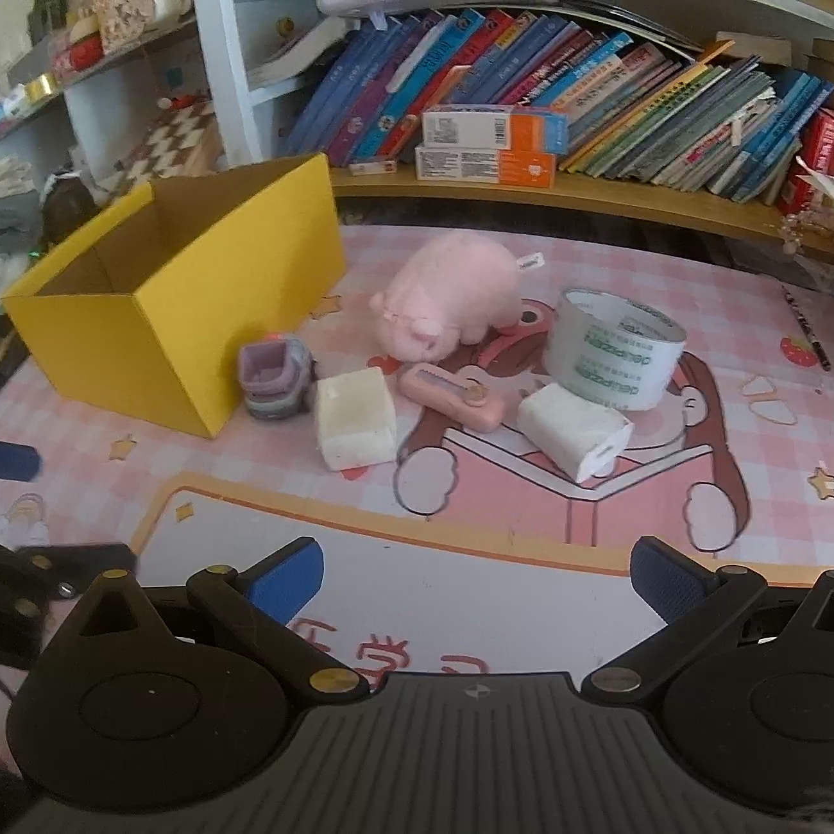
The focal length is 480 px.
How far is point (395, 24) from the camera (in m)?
0.377
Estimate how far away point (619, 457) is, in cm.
26.8
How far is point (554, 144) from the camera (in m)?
0.404
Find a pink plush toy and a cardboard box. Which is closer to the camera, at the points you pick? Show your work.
Pink plush toy: at (456, 288), depth ≈ 28.7 cm
Cardboard box: at (530, 169), depth ≈ 43.0 cm
Comparison: 28.7 < 43.0
Answer: pink plush toy
